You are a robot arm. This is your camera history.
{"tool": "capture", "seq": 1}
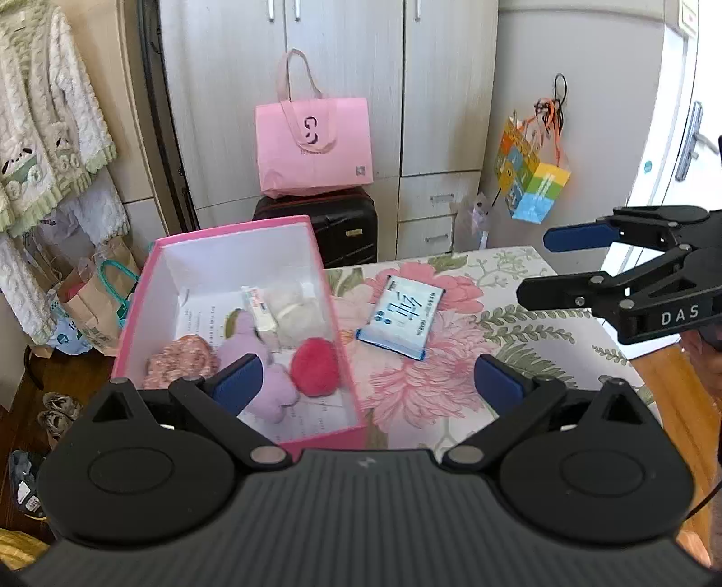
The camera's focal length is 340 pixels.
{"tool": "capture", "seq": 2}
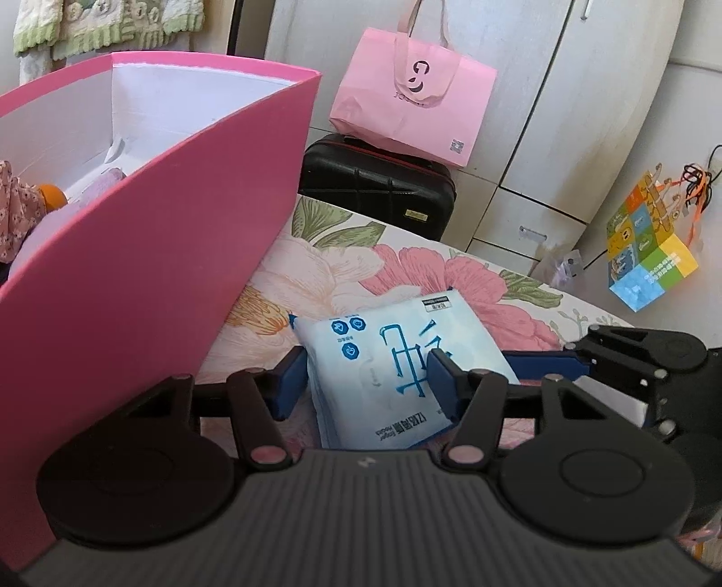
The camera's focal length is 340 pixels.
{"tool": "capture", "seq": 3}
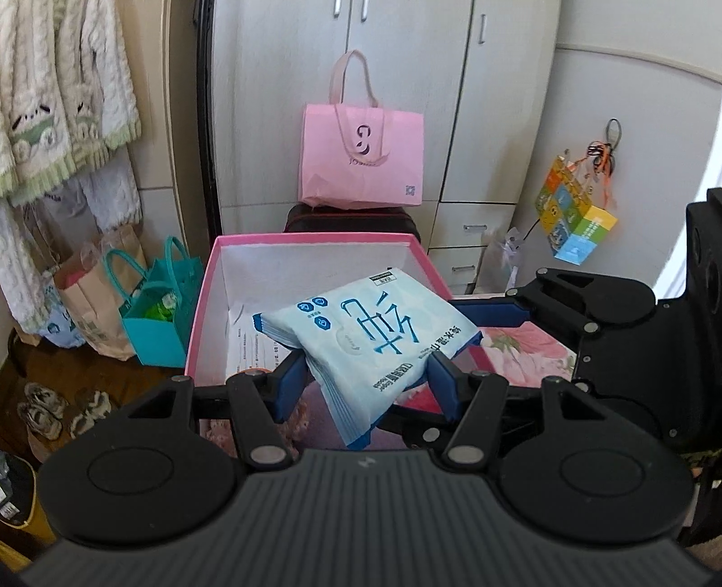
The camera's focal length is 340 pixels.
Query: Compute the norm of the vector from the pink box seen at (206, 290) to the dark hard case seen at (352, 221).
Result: 64.2 centimetres
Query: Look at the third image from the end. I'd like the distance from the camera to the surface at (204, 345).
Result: 30.4 centimetres
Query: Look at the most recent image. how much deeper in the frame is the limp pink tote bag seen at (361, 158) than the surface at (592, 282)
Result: 66.1 centimetres
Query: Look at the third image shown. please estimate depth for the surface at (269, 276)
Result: 34.7 centimetres
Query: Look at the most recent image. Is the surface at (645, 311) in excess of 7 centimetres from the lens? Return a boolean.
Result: true
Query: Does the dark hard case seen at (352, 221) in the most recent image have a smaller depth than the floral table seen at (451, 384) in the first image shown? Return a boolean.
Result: false
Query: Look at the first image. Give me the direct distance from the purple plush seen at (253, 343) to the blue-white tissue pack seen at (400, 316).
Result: 17.7 centimetres
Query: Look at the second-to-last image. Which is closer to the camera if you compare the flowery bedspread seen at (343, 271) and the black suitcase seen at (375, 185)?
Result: the flowery bedspread
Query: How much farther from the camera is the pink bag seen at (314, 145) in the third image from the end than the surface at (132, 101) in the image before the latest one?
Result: 65.7 centimetres
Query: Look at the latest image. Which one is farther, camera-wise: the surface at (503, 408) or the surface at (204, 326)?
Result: the surface at (204, 326)
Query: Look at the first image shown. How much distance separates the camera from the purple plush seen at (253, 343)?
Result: 33.7 centimetres
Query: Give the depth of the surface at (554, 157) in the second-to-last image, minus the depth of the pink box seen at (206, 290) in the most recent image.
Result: 52.6 centimetres
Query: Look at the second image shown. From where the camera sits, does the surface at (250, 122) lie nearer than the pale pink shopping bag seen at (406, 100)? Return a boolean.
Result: true
